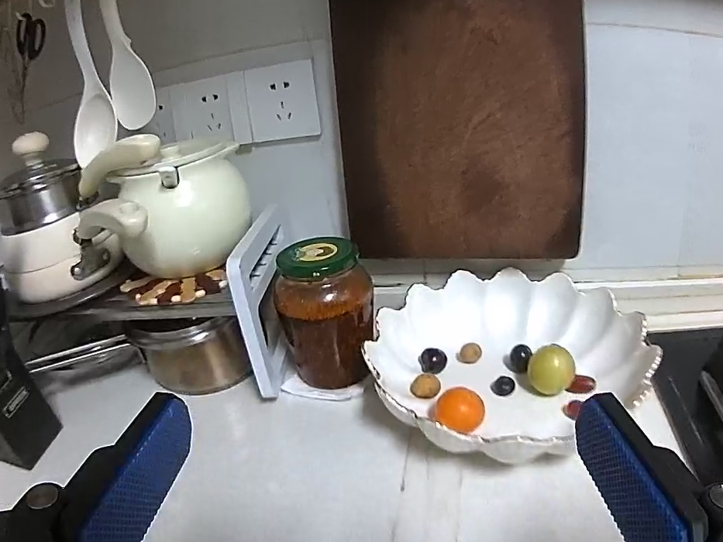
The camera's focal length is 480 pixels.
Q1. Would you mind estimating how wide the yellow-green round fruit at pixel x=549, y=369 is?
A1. around 4.8 centimeters

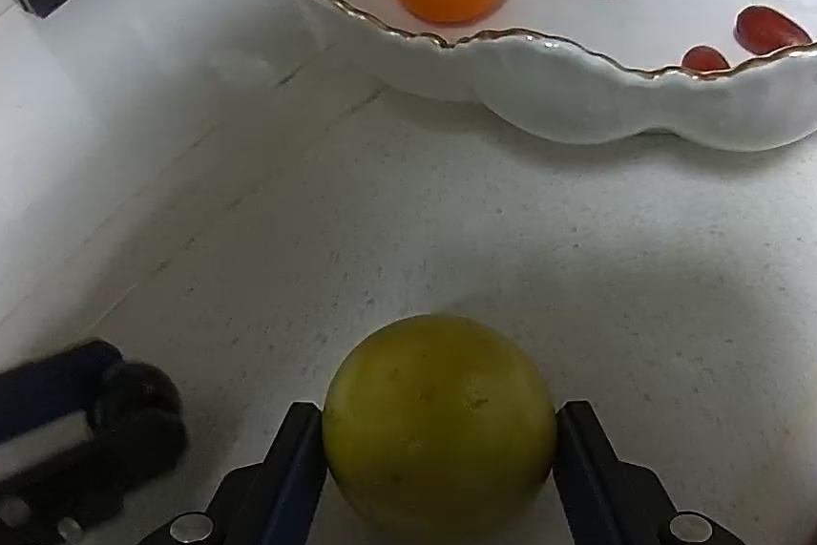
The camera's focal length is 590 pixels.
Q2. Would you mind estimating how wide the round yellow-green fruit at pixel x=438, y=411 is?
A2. around 4.4 centimeters

